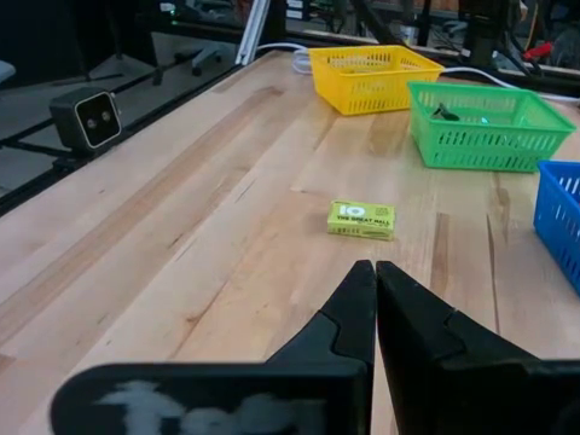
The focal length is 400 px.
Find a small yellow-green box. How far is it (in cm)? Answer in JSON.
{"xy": [359, 219], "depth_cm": 31.0}
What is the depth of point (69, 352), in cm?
21.5
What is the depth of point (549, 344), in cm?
24.4
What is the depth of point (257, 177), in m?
0.368
